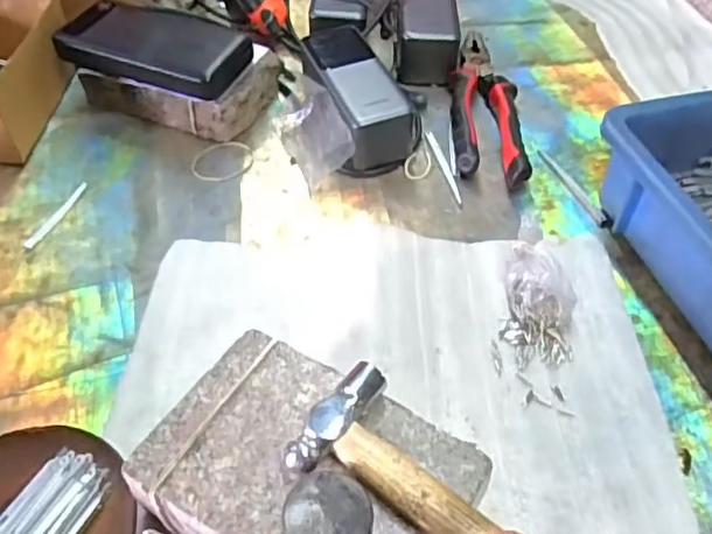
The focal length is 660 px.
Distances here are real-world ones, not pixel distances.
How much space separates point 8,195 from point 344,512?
15.35 inches

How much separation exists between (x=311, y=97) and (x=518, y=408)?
309 millimetres

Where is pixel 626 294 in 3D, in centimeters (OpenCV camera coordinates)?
(18.9, 1.9, 45.9)

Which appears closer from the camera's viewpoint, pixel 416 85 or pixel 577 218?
pixel 577 218

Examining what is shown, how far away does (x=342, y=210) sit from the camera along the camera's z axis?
50.1 cm

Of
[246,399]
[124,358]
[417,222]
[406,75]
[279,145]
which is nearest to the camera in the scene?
[246,399]

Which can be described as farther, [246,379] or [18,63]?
[18,63]

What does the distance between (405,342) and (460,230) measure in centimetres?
11.9

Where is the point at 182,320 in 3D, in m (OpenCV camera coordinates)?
(-0.115, 0.035, 0.435)

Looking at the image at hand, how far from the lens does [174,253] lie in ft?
1.55

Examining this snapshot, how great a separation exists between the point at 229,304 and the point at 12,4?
362 millimetres

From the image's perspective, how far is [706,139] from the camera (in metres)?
0.51

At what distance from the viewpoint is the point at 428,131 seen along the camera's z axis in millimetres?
571

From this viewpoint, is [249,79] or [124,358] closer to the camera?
[124,358]

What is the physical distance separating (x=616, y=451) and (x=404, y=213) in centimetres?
22.7

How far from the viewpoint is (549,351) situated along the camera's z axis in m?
0.43

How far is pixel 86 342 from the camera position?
1.389 feet

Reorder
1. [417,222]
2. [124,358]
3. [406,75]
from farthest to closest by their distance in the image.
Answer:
[406,75] > [417,222] > [124,358]

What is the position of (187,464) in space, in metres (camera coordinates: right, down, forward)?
(-0.080, 0.094, 0.313)

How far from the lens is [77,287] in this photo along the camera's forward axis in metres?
0.46

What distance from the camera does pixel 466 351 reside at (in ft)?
1.40

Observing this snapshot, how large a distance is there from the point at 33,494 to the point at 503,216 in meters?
0.36

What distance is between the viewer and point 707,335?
42.6cm
